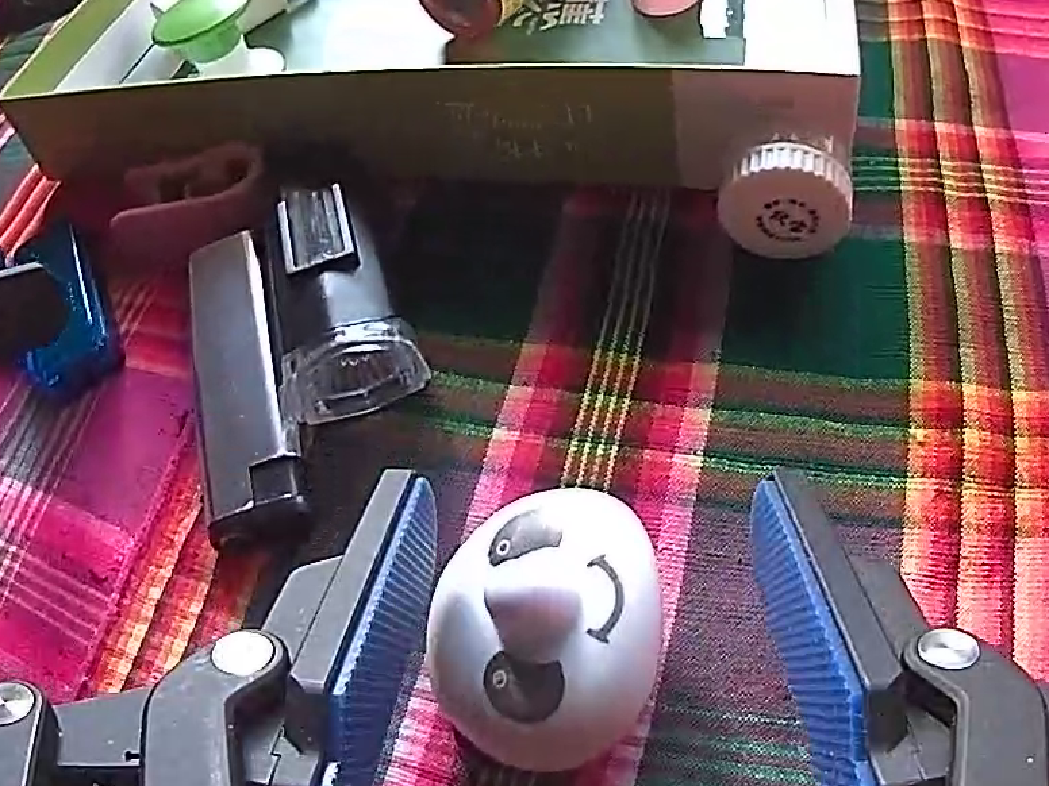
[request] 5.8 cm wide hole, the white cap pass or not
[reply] yes
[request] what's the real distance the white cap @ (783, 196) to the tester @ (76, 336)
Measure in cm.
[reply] 16.4
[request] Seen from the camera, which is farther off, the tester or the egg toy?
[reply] tester
